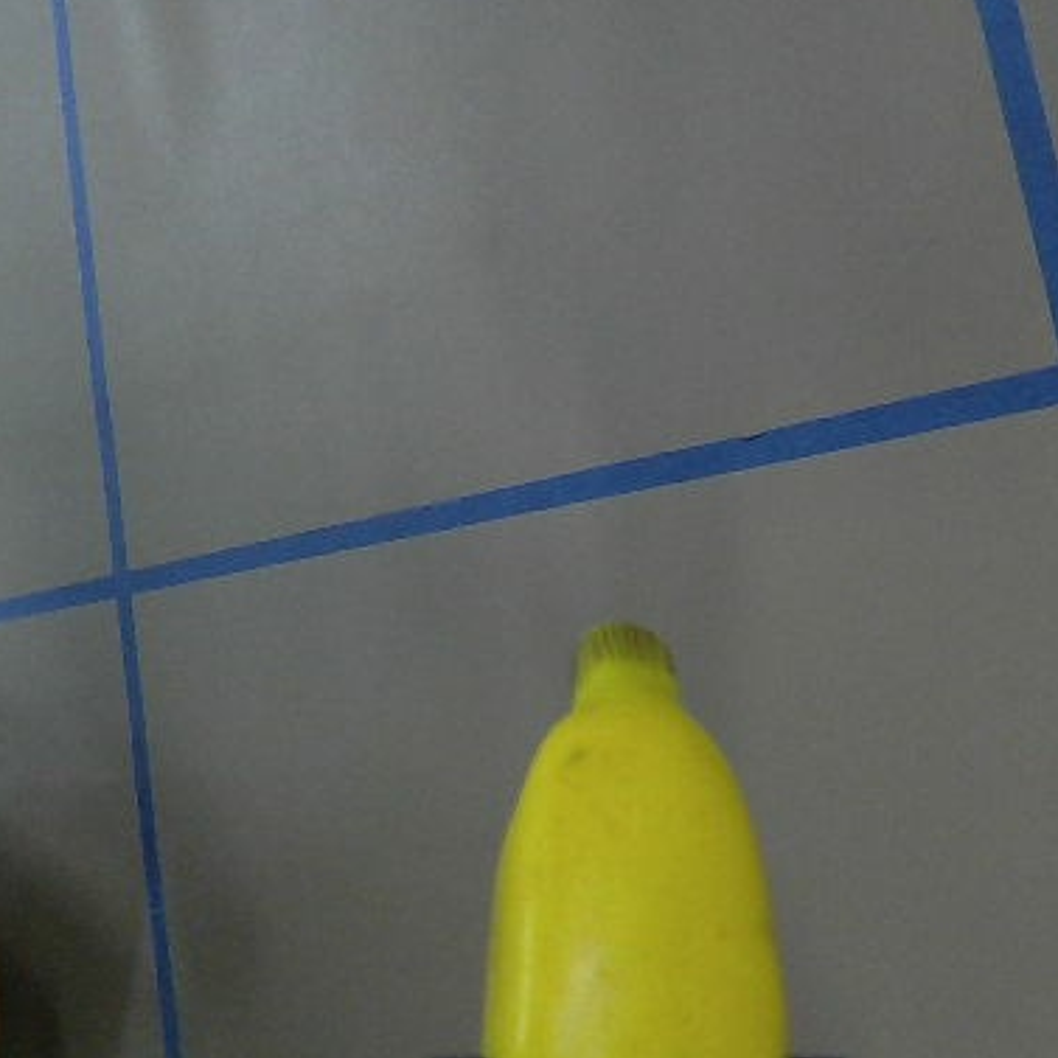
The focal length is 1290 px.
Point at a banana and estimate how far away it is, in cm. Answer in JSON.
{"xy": [632, 963], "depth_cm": 14.7}
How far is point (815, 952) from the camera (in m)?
0.367
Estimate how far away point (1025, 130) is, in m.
0.337
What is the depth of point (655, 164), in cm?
40.4
